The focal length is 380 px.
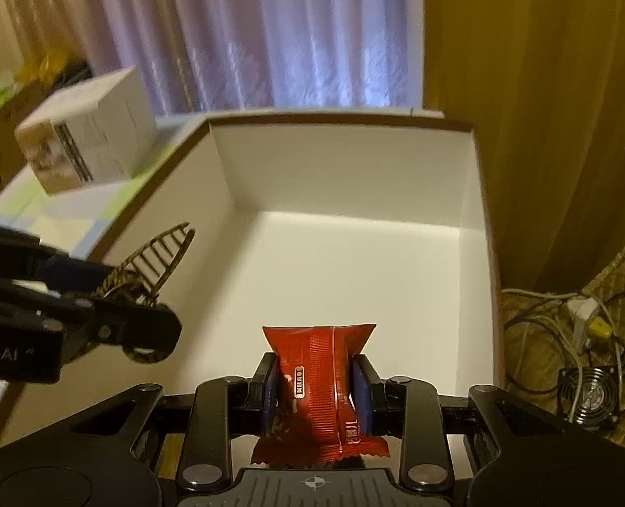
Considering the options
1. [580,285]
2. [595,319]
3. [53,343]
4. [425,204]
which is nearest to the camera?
[53,343]

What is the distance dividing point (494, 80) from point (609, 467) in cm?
58.0

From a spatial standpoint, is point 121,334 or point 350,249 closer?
point 121,334

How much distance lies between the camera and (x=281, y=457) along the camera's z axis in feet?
0.371

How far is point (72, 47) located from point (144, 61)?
17.80 inches

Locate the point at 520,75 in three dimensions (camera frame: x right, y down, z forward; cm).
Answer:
(31.0, -27.1, 47.3)

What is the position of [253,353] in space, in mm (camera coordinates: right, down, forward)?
(-47, 79, 297)

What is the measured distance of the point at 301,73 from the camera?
1.398 m

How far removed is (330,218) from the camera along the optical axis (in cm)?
39.5

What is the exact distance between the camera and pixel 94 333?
121 millimetres

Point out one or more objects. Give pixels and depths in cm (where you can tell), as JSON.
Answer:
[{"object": "white carton", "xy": [89, 142], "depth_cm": 46.4}, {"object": "small fan", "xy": [588, 394], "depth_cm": 47.5}, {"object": "clip", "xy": [151, 265]}, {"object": "red snack packet", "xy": [321, 394], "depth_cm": 12.6}]

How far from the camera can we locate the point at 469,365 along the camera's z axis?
0.217 metres

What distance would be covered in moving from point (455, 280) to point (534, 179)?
1.352 ft

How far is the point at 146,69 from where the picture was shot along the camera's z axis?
138.9 cm

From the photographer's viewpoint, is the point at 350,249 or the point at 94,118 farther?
the point at 94,118

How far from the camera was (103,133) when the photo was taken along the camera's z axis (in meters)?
0.455

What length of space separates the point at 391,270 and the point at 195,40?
1.402m

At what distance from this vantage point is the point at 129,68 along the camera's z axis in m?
0.499
